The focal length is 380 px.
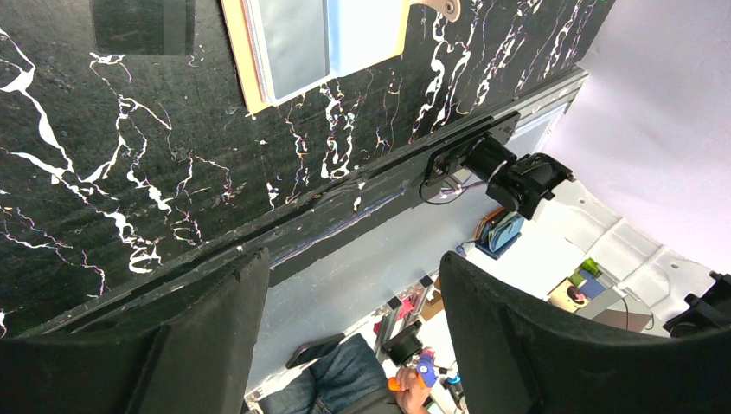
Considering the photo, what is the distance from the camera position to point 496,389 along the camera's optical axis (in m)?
0.090

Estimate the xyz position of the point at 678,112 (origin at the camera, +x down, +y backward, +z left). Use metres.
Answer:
(-0.154, -0.613, -0.510)

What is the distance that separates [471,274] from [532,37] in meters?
0.493

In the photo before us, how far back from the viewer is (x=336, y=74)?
32.0 cm

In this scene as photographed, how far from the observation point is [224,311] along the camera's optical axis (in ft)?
0.330

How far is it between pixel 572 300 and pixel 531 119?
255.8cm

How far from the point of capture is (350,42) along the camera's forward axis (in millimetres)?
305

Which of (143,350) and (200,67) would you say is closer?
(143,350)

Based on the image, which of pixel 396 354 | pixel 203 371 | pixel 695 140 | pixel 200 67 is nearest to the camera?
pixel 203 371

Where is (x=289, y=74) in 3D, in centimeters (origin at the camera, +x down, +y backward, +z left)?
(-10.1, -28.4, 5.8)

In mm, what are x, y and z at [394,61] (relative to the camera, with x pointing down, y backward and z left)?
(-142, -367, -29)

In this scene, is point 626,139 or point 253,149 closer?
point 253,149

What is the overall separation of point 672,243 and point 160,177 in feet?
2.811

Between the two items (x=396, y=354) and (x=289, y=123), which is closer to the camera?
(x=289, y=123)

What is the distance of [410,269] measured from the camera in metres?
0.864

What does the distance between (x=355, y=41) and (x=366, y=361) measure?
1088mm

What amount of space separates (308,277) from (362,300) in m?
0.255

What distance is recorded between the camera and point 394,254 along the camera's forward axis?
726 mm

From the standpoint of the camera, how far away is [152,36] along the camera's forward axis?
22.0cm

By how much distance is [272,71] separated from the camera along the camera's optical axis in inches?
10.76

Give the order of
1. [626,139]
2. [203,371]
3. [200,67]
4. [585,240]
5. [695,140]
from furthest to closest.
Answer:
[626,139], [695,140], [585,240], [200,67], [203,371]

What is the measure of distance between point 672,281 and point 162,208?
0.536 m

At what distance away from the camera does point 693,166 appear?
2.061 ft
